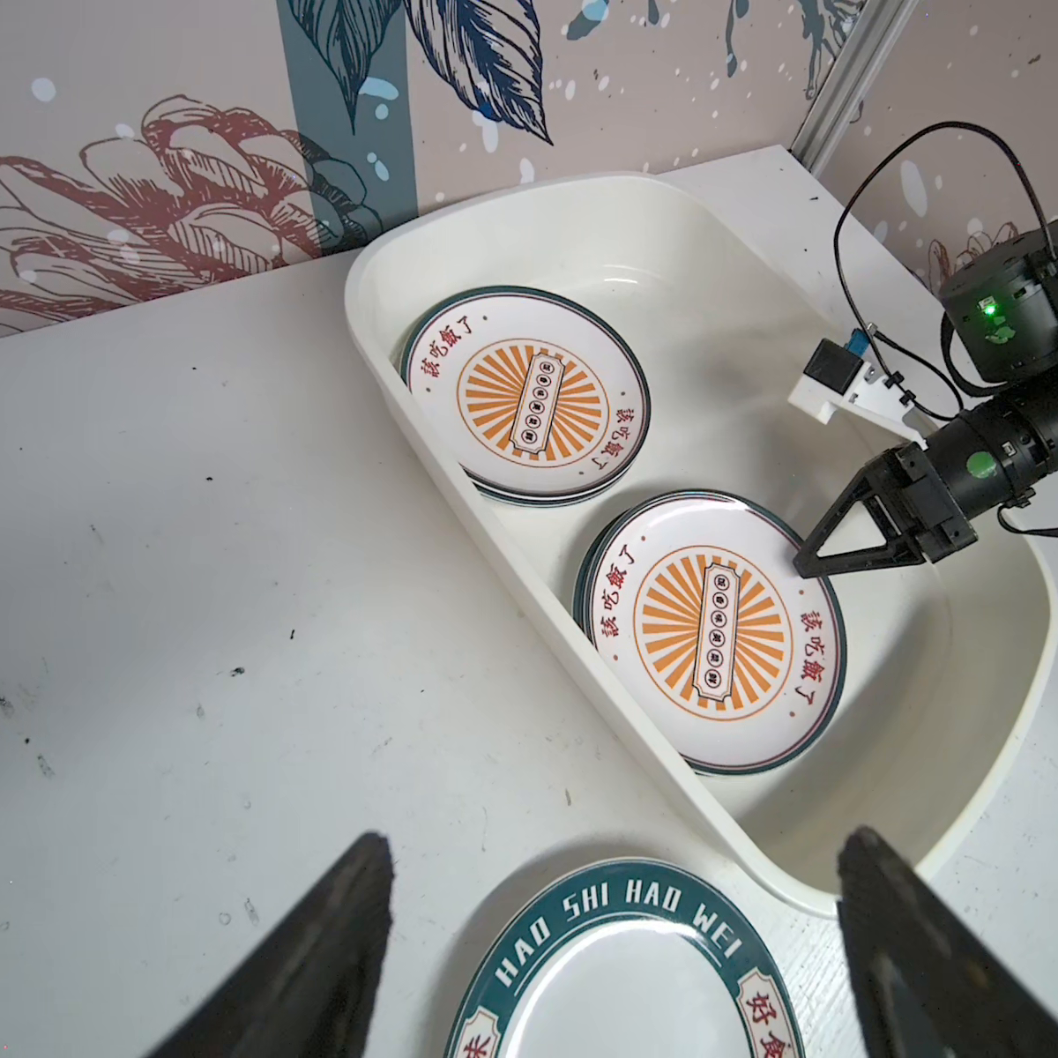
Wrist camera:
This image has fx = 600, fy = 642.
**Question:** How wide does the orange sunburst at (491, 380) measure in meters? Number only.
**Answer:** 0.110

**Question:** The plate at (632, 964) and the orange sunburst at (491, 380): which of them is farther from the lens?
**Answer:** orange sunburst

